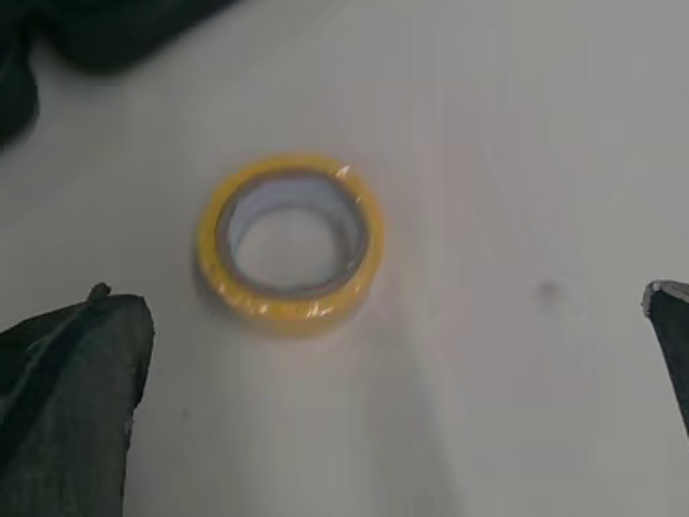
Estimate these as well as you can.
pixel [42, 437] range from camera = 0.07 m
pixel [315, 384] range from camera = 0.19 m
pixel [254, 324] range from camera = 0.19 m
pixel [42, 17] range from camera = 0.20 m
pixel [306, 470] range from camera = 0.18 m
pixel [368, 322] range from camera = 0.19 m
